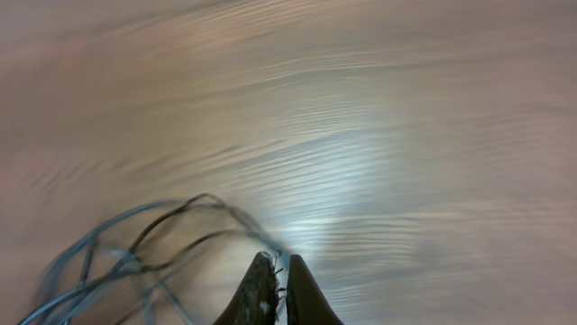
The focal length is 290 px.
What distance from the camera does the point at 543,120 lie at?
38.4 centimetres

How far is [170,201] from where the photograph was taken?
43.9cm

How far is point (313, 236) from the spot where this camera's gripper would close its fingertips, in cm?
31.4

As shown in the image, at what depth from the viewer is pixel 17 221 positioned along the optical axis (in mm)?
471

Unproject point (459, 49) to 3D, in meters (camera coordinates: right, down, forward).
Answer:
(0.250, -0.161, 0.418)

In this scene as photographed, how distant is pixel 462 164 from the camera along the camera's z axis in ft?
1.273

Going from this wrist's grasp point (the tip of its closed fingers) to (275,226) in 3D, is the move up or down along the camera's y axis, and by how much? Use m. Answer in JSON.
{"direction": "down", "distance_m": 0.056}

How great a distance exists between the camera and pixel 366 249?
38.6 cm

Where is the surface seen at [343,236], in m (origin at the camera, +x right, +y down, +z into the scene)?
(0.077, 0.101, 0.394)

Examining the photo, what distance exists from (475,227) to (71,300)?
580mm

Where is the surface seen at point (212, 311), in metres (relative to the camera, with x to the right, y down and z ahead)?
(-0.101, 0.207, 0.400)

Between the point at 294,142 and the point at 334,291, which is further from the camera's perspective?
the point at 294,142

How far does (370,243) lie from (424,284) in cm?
8.1

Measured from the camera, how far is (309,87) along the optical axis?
44.1 centimetres

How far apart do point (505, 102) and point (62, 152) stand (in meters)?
0.681

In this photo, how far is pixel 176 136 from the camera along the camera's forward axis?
1.502ft

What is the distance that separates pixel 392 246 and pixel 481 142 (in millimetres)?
184

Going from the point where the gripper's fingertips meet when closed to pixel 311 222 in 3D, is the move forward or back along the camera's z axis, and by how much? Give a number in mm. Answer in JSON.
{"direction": "forward", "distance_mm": 308}

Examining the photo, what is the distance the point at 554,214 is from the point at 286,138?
35.5 cm

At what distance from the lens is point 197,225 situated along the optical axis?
1.398 feet

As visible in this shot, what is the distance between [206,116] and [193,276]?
23.8 cm

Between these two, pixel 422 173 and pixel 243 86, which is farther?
pixel 243 86

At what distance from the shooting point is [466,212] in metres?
0.376

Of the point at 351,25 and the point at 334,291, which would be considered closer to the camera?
the point at 334,291

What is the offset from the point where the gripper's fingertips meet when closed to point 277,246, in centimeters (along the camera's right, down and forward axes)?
(-1.2, 8.2, 30.9)
